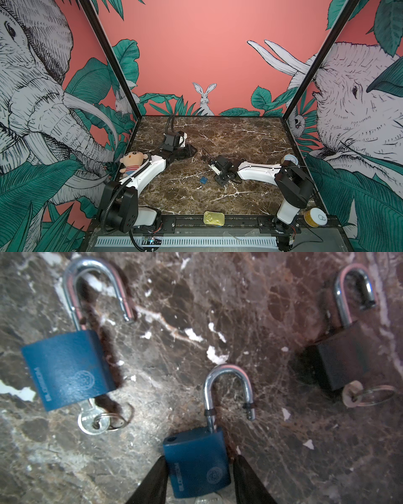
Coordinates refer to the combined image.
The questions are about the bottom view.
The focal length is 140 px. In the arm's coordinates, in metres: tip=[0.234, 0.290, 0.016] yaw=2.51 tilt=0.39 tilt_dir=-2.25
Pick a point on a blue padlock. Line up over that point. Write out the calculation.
Blue padlock: at (194, 448)
Going straight down, the gripper lands at: (197, 463)
Offset right in the image ~ -0.003 m
Offset up in the image ~ 0.015 m
Image right, in the arm's axes = (cos(yaw), sin(yaw)) = (cos(2.51), sin(2.51)) = (-0.807, 0.590)
Image up, in the arm's axes = (-sin(yaw), cos(yaw)) = (-0.590, -0.807)
Move = offset right * image right + offset up * image up = -0.003 * (-0.807, 0.590) + 0.015 * (-0.590, -0.807) = (-0.006, -0.014) m
Target = tip + move = (0.234, 0.290) + (-0.006, -0.014) = (0.228, 0.276) m
Distance to move = sqrt((-0.006)**2 + (-0.014)**2) = 0.015 m
Lined up before moving (within 0.02 m)? 0.015 < 0.02, so yes
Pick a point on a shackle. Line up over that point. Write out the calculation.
Shackle: at (227, 368)
Going straight down, the gripper lands at: (197, 463)
Offset right in the image ~ 0.019 m
Offset up in the image ~ 0.059 m
Image right, in the arm's axes = (cos(yaw), sin(yaw)) = (cos(2.51), sin(2.51)) = (-0.807, 0.590)
Image up, in the arm's axes = (-sin(yaw), cos(yaw)) = (-0.590, -0.807)
Move = offset right * image right + offset up * image up = 0.019 * (-0.807, 0.590) + 0.059 * (-0.590, -0.807) = (-0.050, -0.036) m
Target = tip + move = (0.234, 0.290) + (-0.050, -0.036) = (0.184, 0.254) m
Distance to move = sqrt((-0.050)**2 + (-0.036)**2) = 0.062 m
Lined up before moving (within 0.02 m)? 0.062 >= 0.02, so no
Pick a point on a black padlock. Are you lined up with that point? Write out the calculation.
Black padlock: at (342, 356)
Going straight down, the gripper lands at: (197, 463)
Offset right in the image ~ 0.082 m
Offset up in the image ~ 0.065 m
Image right, in the arm's axes = (cos(yaw), sin(yaw)) = (cos(2.51), sin(2.51)) = (-0.807, 0.590)
Image up, in the arm's axes = (-sin(yaw), cos(yaw)) = (-0.590, -0.807)
Move = offset right * image right + offset up * image up = 0.082 * (-0.807, 0.590) + 0.065 * (-0.590, -0.807) = (-0.105, -0.004) m
Target = tip + move = (0.234, 0.290) + (-0.105, -0.004) = (0.129, 0.286) m
Distance to move = sqrt((-0.105)**2 + (-0.004)**2) = 0.105 m
Lined up (within 0.02 m)? 0.105 >= 0.02, so no
